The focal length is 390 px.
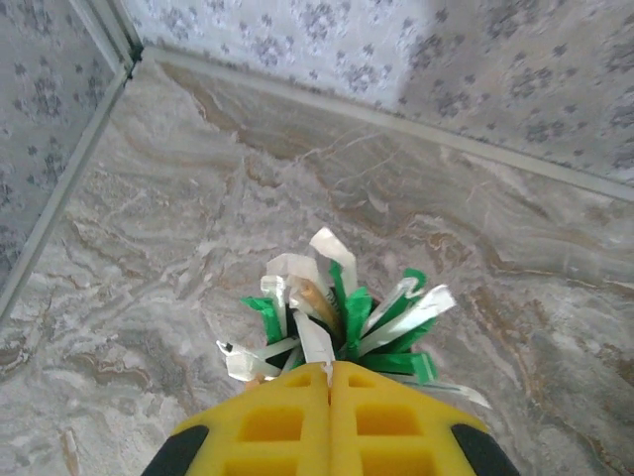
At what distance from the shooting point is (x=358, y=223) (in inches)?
17.78

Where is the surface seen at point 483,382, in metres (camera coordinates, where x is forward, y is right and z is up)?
(0.414, 0.174, -0.154)

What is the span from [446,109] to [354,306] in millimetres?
351

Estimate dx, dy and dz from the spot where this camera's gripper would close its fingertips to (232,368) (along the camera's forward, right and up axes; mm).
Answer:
(107, -48, -32)

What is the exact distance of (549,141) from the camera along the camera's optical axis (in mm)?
481

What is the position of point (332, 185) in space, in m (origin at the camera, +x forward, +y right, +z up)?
(0.462, 0.012, 0.062)

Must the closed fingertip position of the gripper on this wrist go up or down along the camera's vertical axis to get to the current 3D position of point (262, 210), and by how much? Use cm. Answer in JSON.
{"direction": "up", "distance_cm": 6.7}

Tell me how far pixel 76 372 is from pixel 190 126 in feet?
0.966

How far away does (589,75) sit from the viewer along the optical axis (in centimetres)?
38.0

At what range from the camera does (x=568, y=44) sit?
0.354 meters

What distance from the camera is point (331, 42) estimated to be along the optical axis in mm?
428

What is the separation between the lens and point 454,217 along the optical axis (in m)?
0.464

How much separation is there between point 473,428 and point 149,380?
15.65 inches

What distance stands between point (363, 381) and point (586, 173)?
21.93 inches

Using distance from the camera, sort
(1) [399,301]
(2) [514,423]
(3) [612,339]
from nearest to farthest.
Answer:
(1) [399,301] < (2) [514,423] < (3) [612,339]

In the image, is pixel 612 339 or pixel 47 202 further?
pixel 47 202

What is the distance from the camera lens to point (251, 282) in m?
0.423

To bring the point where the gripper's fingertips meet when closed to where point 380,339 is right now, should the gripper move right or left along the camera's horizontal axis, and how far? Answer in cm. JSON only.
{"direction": "right", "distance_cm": 3.9}

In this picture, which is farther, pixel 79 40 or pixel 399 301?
pixel 79 40

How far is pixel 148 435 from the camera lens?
1.225 feet

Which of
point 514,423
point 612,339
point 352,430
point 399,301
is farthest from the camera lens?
point 612,339

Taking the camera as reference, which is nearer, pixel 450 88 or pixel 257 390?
pixel 257 390

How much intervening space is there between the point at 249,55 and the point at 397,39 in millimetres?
189

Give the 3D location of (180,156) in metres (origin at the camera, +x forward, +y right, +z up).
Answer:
(0.457, -0.166, 0.097)

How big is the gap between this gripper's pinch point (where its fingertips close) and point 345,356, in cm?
17.9

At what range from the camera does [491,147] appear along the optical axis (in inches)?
19.71

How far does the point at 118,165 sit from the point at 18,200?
0.377ft
